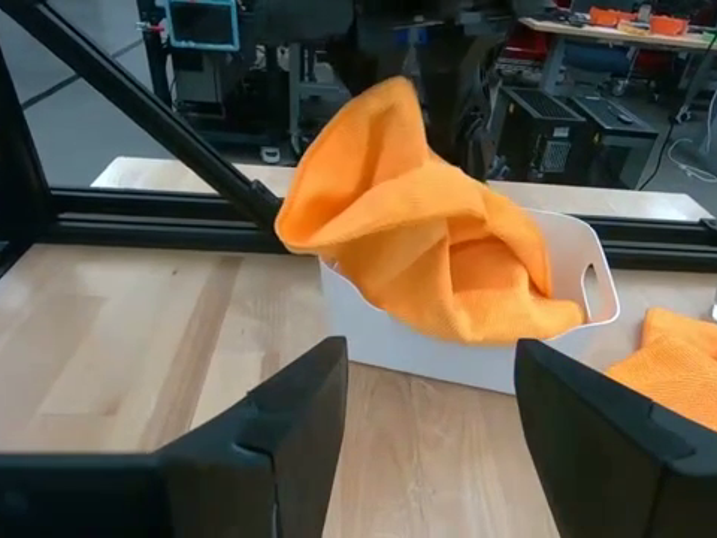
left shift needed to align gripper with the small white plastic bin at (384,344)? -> Yes.
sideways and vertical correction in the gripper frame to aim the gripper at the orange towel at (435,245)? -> Right 1.5cm, then down 2.9cm.
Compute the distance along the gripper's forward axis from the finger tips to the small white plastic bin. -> Around 19.4cm.
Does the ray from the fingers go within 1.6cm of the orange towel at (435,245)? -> No.
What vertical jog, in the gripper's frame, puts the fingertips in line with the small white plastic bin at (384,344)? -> Down 10.6cm.
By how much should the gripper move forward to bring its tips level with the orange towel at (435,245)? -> Around 17.1cm.
